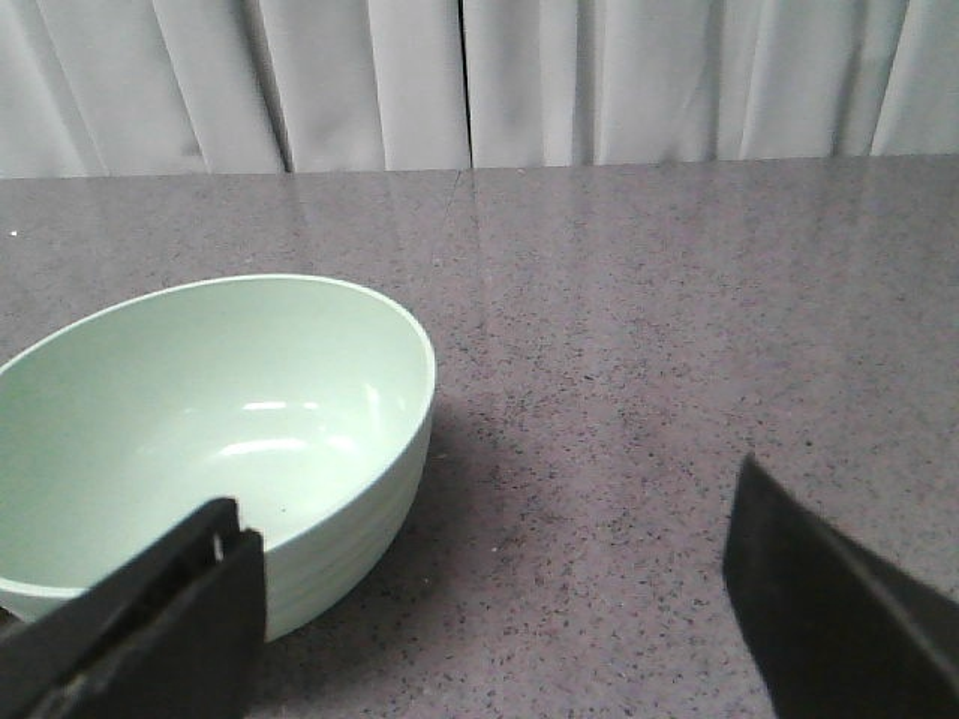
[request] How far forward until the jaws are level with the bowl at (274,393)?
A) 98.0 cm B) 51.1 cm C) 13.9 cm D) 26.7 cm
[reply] D
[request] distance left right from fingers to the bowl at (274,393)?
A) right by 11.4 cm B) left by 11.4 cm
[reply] B
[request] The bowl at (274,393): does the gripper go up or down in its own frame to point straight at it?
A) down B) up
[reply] A
